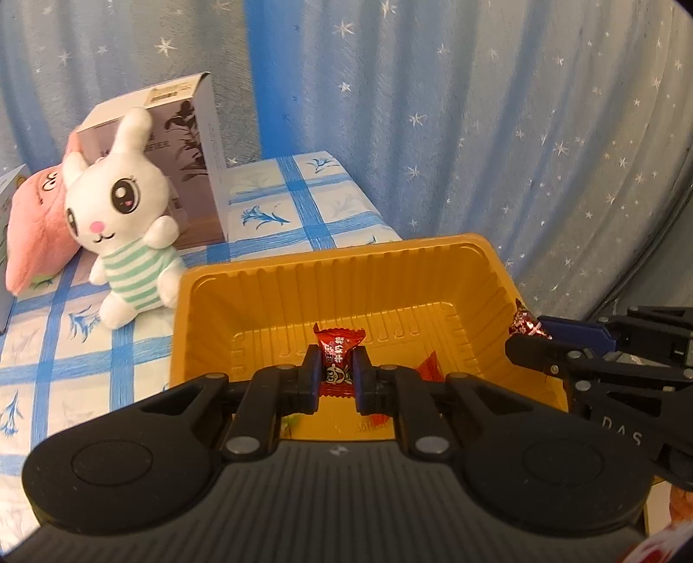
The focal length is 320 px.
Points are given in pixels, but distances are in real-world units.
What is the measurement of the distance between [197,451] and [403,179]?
608 mm

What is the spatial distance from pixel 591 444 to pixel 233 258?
1.191 ft

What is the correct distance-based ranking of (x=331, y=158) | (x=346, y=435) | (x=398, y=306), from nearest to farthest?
(x=346, y=435), (x=398, y=306), (x=331, y=158)

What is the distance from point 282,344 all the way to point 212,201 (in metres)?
0.175

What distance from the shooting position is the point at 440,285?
304mm

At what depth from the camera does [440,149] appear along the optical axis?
0.540 meters

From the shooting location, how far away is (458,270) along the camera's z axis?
29.5 cm

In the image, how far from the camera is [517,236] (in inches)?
29.88

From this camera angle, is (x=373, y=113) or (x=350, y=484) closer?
(x=350, y=484)

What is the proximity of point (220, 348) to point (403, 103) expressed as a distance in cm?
45.9

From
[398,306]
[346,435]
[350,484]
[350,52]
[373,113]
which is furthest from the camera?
[373,113]

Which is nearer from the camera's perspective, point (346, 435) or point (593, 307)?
point (346, 435)

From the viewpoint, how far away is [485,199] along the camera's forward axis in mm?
646

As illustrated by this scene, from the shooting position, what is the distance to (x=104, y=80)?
386 mm

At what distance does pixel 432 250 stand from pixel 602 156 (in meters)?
0.740

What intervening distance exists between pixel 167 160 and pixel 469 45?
464 mm

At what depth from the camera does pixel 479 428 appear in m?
0.064

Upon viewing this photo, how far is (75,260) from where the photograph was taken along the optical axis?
1.147ft

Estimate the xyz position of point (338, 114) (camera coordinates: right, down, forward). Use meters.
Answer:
(0.000, -0.272, 0.507)

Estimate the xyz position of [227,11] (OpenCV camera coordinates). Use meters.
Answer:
(-0.158, -0.373, 0.326)

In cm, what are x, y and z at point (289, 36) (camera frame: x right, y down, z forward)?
(-7.7, -37.3, 40.3)

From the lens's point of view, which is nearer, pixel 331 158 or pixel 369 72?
pixel 369 72

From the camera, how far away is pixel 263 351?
0.278 meters
